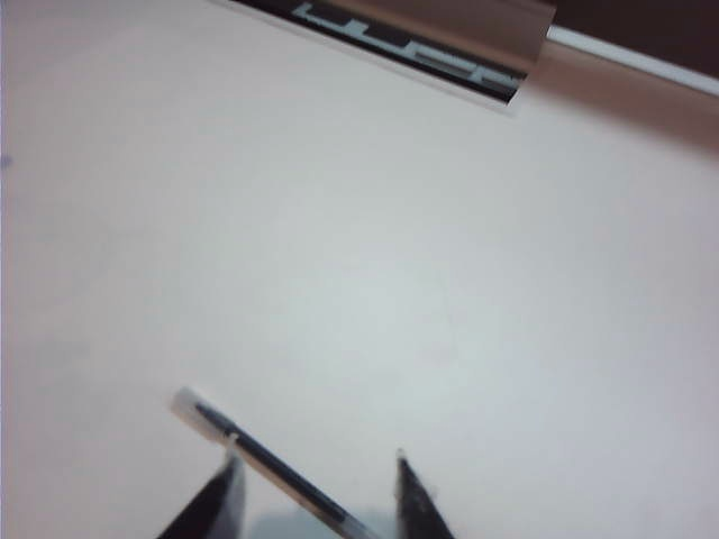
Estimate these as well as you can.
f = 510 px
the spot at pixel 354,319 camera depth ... 332 mm
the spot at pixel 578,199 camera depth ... 417 mm
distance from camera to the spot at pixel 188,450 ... 274 mm
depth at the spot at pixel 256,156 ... 419 mm
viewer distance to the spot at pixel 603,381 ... 319 mm
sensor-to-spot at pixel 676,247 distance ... 393 mm
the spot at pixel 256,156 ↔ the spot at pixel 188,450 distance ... 238 mm
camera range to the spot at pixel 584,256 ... 380 mm
